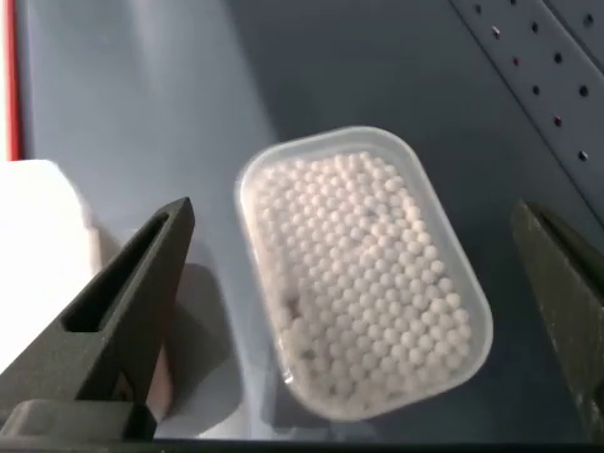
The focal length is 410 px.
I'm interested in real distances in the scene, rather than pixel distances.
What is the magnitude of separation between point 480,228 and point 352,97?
11.6 cm

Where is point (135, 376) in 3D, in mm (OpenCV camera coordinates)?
(-36, 32, 90)

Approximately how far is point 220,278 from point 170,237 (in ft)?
0.349

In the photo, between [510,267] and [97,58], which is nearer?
[510,267]

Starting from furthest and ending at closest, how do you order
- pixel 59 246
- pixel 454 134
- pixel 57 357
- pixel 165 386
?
pixel 454 134 > pixel 165 386 > pixel 59 246 > pixel 57 357

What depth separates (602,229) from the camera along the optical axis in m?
0.218

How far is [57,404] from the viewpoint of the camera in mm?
66

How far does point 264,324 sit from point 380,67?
18.8 centimetres

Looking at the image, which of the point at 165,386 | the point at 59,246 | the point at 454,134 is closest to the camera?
the point at 59,246

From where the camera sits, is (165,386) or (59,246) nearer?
(59,246)

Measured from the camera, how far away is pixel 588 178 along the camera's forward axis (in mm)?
218

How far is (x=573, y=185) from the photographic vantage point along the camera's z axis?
23.2cm

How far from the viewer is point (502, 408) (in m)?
0.183

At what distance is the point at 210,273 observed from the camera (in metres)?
0.217

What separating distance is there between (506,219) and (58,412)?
22.4cm

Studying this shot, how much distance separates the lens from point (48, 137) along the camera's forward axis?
252mm

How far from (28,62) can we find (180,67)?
3.87 inches

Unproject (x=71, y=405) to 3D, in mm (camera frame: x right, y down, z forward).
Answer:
(-36, 28, 66)

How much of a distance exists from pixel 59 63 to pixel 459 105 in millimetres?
263

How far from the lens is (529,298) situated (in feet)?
0.670

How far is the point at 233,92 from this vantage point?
27.1 cm

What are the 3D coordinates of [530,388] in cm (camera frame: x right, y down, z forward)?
(10.5, 7.5, 18.6)

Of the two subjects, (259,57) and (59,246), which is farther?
(259,57)
